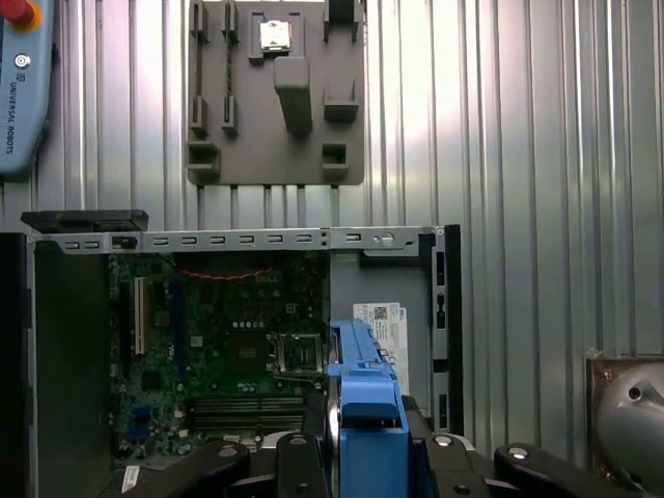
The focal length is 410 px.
1. Distance from camera: which is greater, pixel <55, 448> or pixel <19, 168>?
pixel <19, 168>
2. Is the camera closer to pixel <580, 366> than to pixel <76, 327>? Yes or no?
no
3. Check whether pixel <222, 241> lies at a greater depth than pixel <142, 195>. Yes or no?
no
4. What's the as-the-crow-flies distance from pixel <164, 94> to pixel <580, 366>? [cm]
60.0cm
5. What is the distance between the camera and pixel <164, 94>? [cm]
49.0cm
